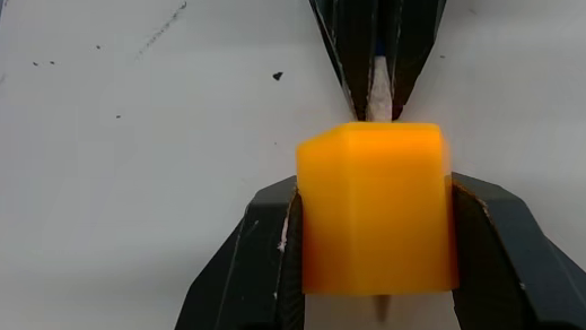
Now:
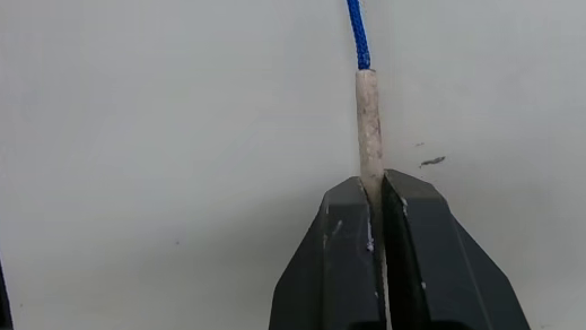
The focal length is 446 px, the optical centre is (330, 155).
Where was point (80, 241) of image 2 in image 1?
out of view
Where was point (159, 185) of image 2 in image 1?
out of view
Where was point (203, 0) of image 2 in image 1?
[239, 166]
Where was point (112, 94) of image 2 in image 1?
[113, 246]
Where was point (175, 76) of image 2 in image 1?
[183, 247]
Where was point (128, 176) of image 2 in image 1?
out of view
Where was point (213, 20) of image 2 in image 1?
[242, 194]
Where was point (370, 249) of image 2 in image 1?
on the gripper
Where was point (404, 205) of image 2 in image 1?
on the gripper
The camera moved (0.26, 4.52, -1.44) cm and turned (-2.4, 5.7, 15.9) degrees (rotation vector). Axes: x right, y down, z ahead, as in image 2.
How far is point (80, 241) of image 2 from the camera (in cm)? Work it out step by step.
In image 1: out of view, so can't triangulate
Estimated depth ≈ 10.2 cm
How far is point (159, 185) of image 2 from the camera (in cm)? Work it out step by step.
In image 1: out of view, so can't triangulate
Estimated depth ≈ 10.4 cm
